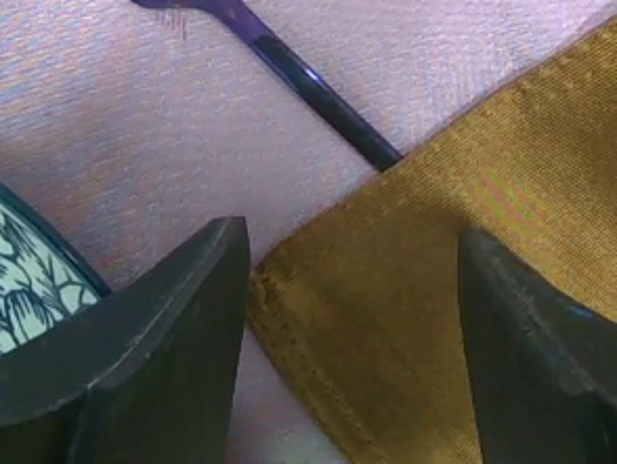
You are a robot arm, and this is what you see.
Input: What's the z-distance of pixel [78, 108] from the camera in inches? Just the number.
Output: 6.0
Input: What is the depth value of pixel [192, 129] in inches? Just the number.
Output: 6.0
Input: Guess how far pixel [30, 397] is from the lens. Answer in inches. Just the number.
Output: 2.9
Input: Pixel [30, 397] to pixel [582, 261], how far in inches? Just the number.
Output: 4.3
Input: Give me the difference in range between pixel [582, 261] and pixel [173, 328], the first being farther. Answer in inches. Just the number.
Output: 2.2
Input: Which one is closer up, pixel [183, 55] or pixel [59, 395]?
Output: pixel [59, 395]
